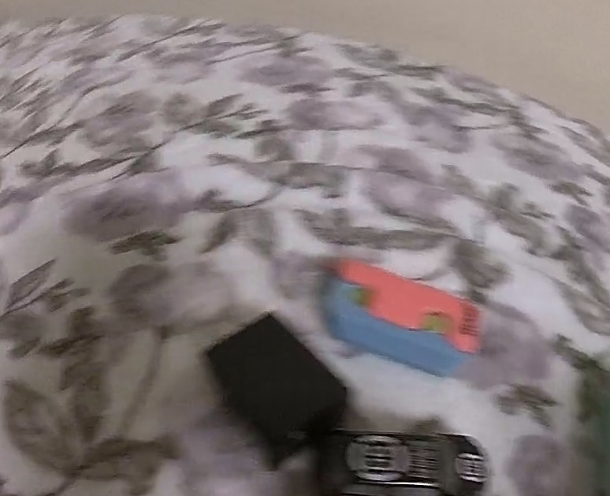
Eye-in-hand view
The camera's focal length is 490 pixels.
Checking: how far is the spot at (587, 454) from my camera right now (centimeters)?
19.3

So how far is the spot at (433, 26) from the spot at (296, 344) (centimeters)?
36.9

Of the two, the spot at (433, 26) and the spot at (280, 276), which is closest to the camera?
spot at (280, 276)

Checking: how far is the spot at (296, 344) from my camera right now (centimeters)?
19.2

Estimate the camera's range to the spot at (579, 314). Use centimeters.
24.3

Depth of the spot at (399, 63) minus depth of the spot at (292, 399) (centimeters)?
24.6

